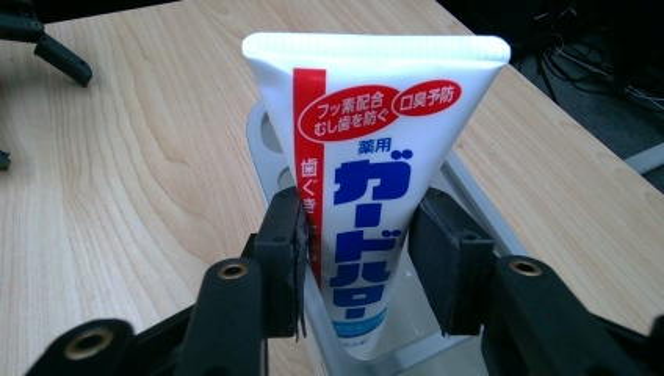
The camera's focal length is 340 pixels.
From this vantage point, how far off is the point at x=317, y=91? Around 6.3 centimeters
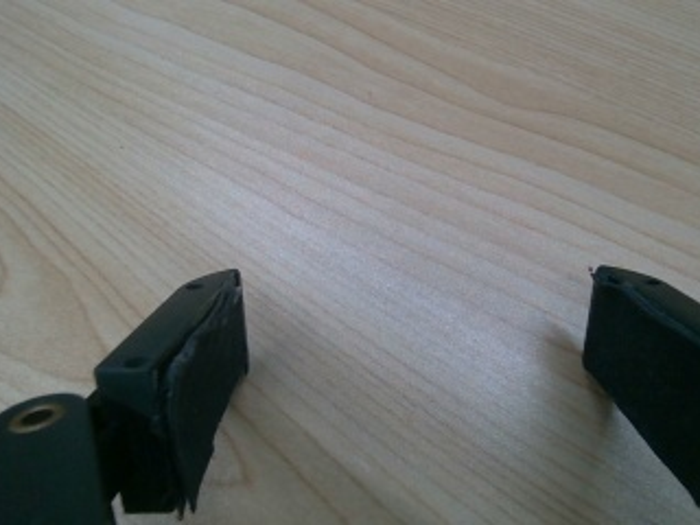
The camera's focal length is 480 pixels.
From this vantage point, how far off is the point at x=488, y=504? Around 9.2 centimeters
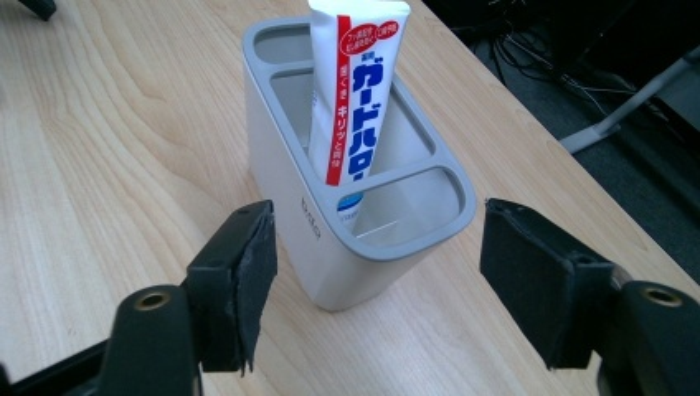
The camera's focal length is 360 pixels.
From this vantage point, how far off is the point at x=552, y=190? Around 35.2 centimeters
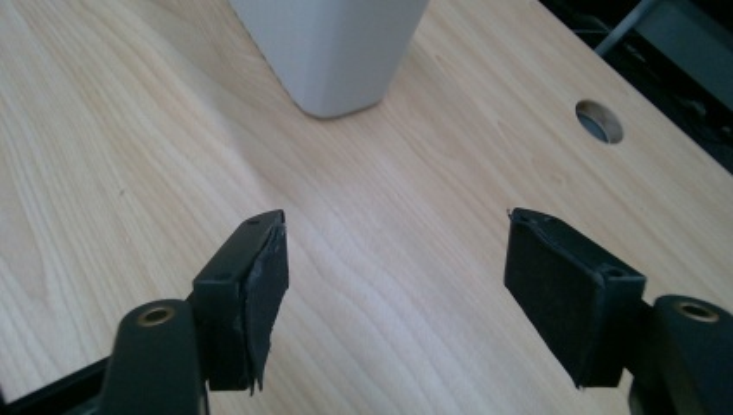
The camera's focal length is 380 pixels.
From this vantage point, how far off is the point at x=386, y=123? Around 26.0 centimeters
